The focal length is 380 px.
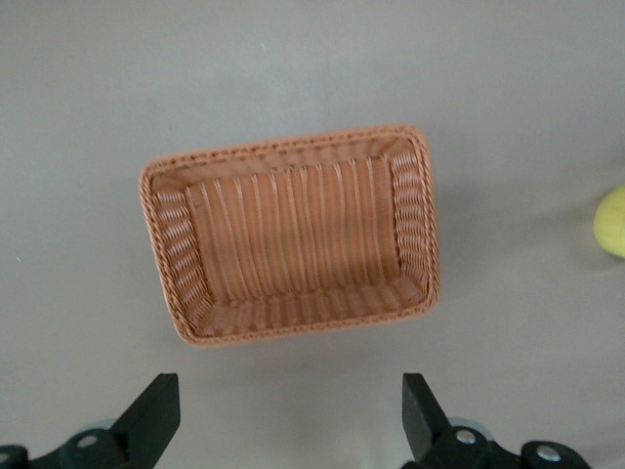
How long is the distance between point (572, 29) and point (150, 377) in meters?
0.742

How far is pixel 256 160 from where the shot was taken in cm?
46.5

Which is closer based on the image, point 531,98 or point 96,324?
point 531,98

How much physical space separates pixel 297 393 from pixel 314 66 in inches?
18.11

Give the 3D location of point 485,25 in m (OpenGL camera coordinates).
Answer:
(0.213, 0.266, -0.469)

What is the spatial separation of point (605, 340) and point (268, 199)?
1.809ft

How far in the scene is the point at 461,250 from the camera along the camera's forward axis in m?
0.533

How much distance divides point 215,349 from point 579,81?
615mm

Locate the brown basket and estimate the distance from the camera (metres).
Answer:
[161, 245], 0.455 metres

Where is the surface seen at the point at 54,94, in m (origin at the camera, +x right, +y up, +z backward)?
(-0.327, 0.181, -0.469)

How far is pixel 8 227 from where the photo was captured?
50.3 centimetres

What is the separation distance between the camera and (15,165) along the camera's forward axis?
1.593ft

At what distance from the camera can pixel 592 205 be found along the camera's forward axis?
0.527 metres

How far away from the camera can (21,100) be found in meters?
0.469

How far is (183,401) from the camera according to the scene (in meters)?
0.566

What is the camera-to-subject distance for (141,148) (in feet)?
1.598

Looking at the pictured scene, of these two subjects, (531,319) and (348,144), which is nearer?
(348,144)

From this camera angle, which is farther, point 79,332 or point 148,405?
point 79,332
